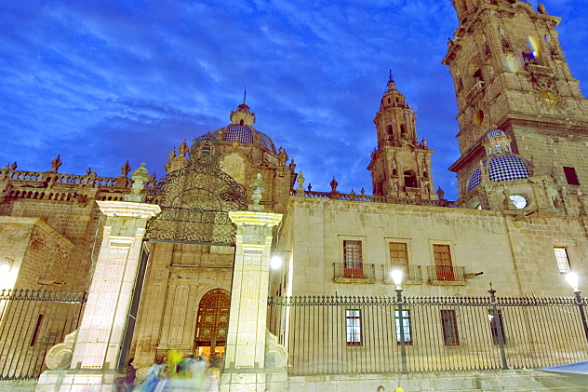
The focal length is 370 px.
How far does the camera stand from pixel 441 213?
60.6ft

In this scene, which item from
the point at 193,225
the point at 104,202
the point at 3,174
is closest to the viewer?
the point at 104,202

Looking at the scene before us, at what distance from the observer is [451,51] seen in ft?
111

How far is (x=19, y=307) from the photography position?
59.2 ft

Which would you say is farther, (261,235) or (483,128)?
(483,128)

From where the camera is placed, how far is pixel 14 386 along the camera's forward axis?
31.6ft

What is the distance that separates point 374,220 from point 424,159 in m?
21.5

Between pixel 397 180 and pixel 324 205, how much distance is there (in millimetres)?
19817

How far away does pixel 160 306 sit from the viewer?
22971mm

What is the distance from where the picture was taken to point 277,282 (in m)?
21.3

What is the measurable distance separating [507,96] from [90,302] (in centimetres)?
2803

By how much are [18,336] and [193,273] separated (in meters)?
8.29

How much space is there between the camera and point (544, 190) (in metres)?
20.4

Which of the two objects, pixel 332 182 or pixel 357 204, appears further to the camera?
pixel 332 182

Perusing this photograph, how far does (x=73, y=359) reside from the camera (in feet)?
32.4

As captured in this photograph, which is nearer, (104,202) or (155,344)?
(104,202)

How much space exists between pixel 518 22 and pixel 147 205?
33.8 m

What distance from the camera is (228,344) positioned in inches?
392

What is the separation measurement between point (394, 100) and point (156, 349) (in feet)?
108

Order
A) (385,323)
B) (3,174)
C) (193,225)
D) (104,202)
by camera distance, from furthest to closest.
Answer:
1. (3,174)
2. (193,225)
3. (385,323)
4. (104,202)

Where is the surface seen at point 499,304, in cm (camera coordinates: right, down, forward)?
(646, 334, 1148)

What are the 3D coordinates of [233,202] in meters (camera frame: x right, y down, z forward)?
(-1.88, 0.13, 12.59)

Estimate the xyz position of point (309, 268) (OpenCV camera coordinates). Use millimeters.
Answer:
(801, 3088, 16874)
